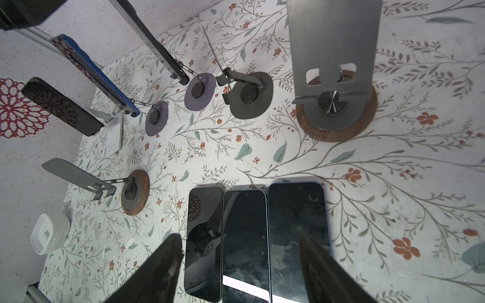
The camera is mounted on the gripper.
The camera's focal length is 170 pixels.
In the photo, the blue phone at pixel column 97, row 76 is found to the left of the gripper.
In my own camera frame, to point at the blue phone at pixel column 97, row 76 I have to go up.
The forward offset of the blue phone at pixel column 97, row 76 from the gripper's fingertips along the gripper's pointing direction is 247 millimetres.
